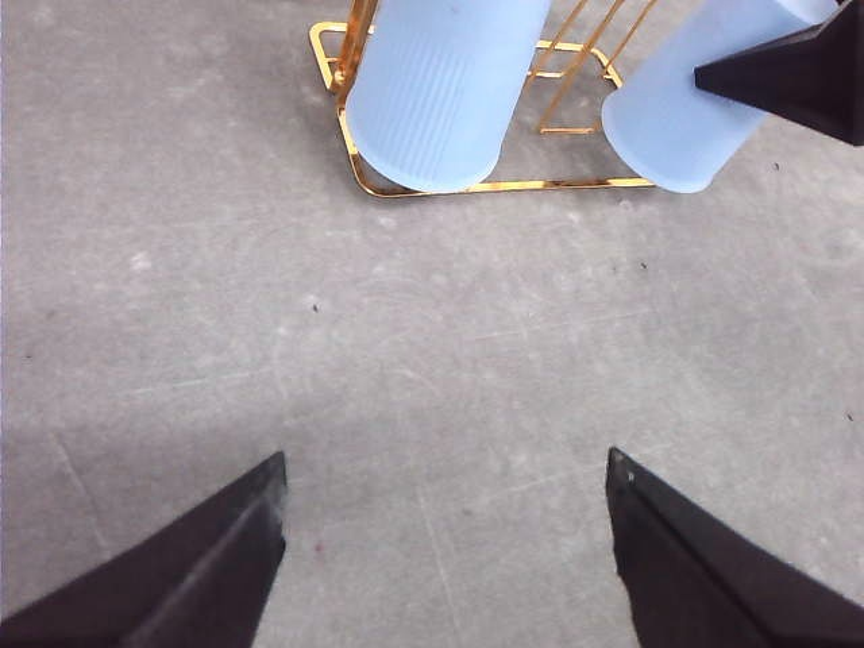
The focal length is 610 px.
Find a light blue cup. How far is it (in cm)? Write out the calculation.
Location: (434, 97)
Edge pixels: (364, 54), (515, 106)
Apparent size = sqrt((515 - 364)^2 + (106 - 54)^2) = 160 px
Actual size: about 7.3 cm
Distance from the camera = focal length * actual size / apparent size = 610 * 7.3 / 160 = 27.8 cm
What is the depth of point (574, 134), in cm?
43.0
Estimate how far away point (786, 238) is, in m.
0.465
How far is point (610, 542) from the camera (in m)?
0.304
